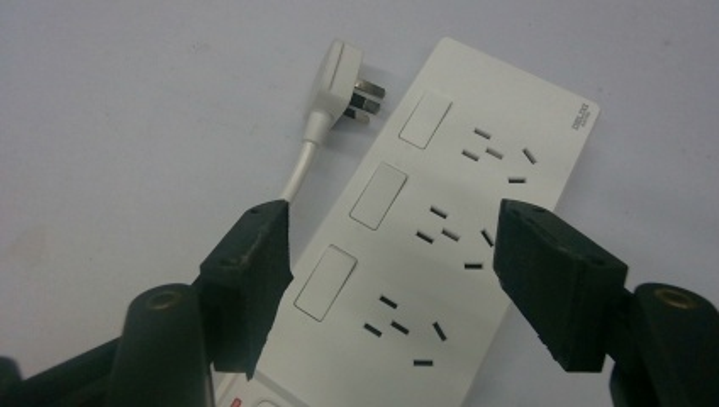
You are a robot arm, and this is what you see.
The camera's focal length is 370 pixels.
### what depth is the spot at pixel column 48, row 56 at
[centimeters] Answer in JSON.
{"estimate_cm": 22.3}

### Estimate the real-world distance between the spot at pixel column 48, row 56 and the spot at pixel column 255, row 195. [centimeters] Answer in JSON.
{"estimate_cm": 16.3}

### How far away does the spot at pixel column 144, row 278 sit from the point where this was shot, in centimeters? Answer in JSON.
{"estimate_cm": 18.0}

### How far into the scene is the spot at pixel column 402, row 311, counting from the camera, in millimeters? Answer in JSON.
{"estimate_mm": 148}

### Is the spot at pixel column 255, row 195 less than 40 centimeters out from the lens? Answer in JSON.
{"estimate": true}

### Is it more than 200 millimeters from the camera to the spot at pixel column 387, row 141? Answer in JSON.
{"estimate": false}

